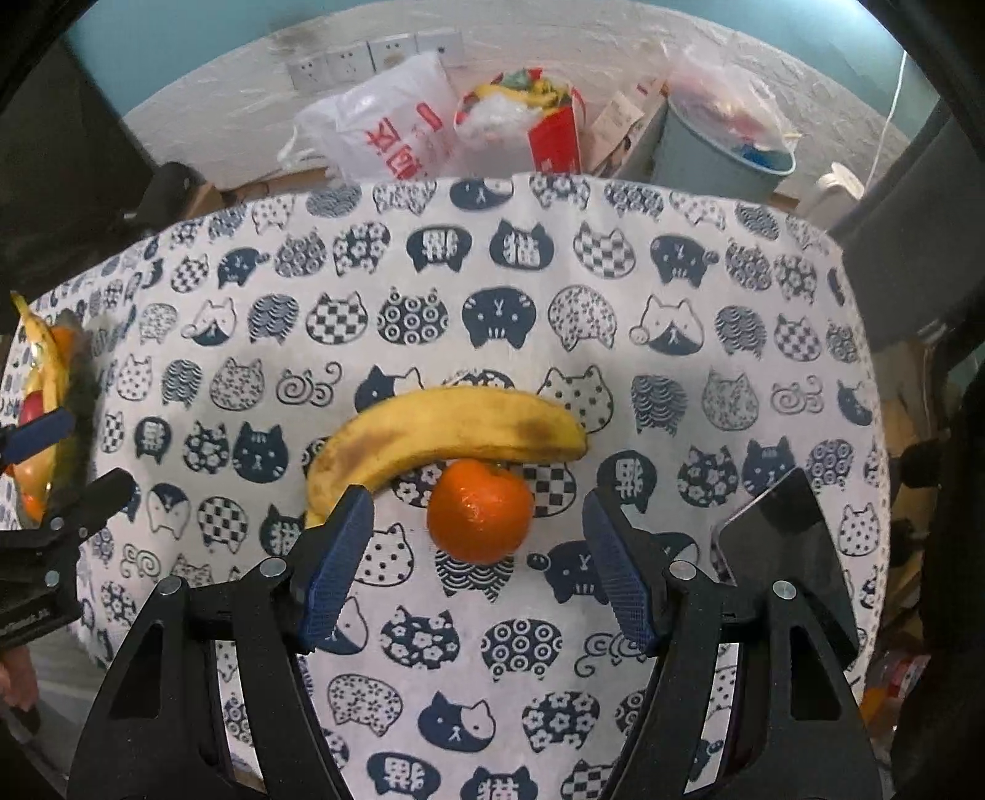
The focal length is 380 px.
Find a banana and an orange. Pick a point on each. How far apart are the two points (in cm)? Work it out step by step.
Banana: pixel (444, 434), depth ~ 16.8 cm
Orange: pixel (481, 520), depth ~ 14.9 cm
Gap in the image plane ~ 3.8 cm
Depth gap = 16.8 - 14.9 = 1.9 cm
Total distance = sqrt(gap in the image plane**2 + depth gap**2) = sqrt(3.8**2 + 1.9**2) = 4.2 cm
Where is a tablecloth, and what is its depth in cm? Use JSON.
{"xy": [677, 368], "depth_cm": 19.4}
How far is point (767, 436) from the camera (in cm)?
17.4
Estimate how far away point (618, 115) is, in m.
0.480
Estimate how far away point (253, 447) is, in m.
0.197
